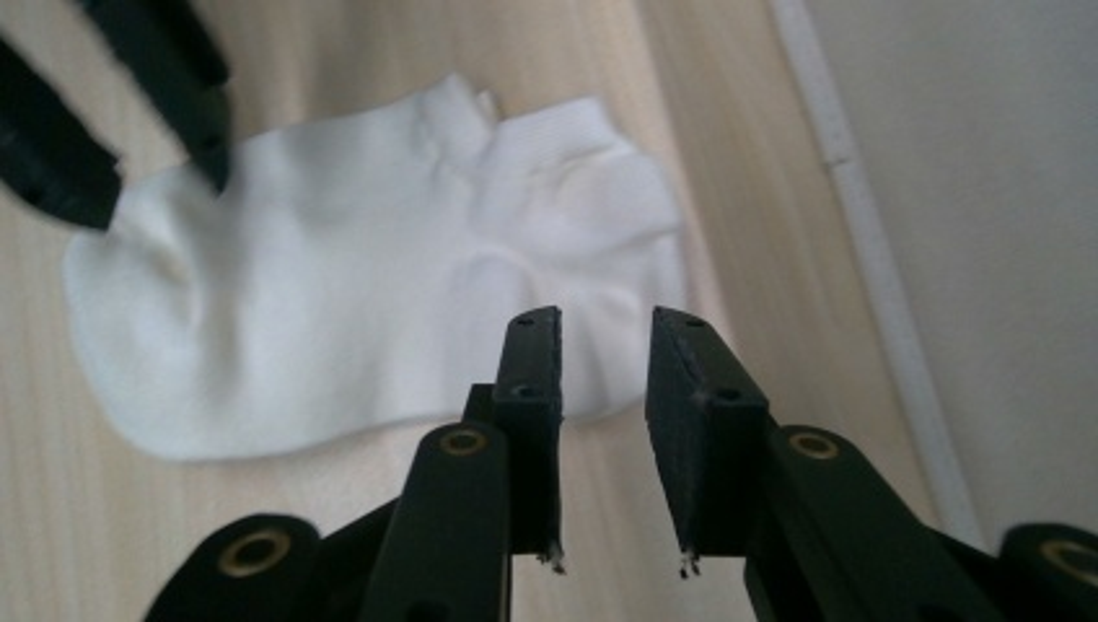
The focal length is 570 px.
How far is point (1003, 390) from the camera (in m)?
0.12
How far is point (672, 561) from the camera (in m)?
0.14
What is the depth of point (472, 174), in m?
0.16
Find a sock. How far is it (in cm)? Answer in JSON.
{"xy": [392, 322], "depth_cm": 15.0}
